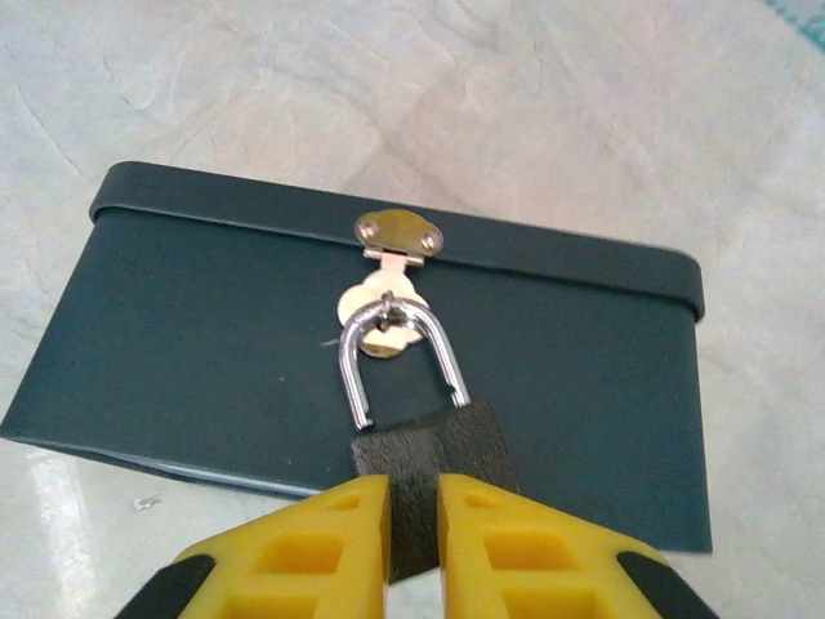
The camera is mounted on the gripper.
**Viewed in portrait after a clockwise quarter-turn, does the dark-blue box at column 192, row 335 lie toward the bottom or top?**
top

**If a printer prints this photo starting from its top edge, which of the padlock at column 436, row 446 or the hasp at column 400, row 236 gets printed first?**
the hasp

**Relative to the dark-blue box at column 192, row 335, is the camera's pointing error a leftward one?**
no

